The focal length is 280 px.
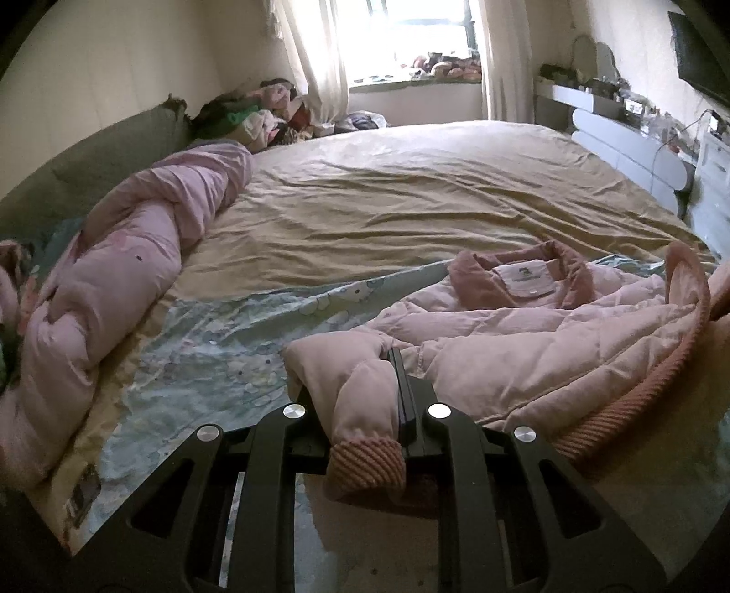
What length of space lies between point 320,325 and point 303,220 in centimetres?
35.5

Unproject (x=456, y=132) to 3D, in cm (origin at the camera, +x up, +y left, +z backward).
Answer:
(71.4, -41.5, -107.6)

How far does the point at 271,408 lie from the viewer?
333mm

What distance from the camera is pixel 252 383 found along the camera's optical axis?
0.366 metres

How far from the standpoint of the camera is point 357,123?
192.7 cm

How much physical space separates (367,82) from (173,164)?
2148mm

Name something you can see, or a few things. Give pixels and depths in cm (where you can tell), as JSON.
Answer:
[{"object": "rolled pink duvet", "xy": [137, 274], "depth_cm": 46.6}, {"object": "tan sheet", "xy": [411, 192], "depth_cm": 67.8}, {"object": "pale pink quilted jacket", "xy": [525, 347]}, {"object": "white label", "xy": [525, 276], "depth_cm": 37.7}]

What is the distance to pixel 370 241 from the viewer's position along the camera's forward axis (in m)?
0.550

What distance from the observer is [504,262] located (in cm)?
41.7

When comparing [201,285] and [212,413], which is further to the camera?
[201,285]

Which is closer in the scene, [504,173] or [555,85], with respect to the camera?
[504,173]

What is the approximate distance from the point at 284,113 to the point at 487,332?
1968 millimetres

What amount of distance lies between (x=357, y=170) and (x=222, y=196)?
17.67 inches

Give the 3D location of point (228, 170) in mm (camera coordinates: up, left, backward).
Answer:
(403, 459, -807)

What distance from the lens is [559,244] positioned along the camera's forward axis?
38.2 cm

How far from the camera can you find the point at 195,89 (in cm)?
153.8

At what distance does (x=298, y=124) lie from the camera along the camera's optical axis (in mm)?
1749

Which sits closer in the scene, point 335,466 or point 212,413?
point 335,466
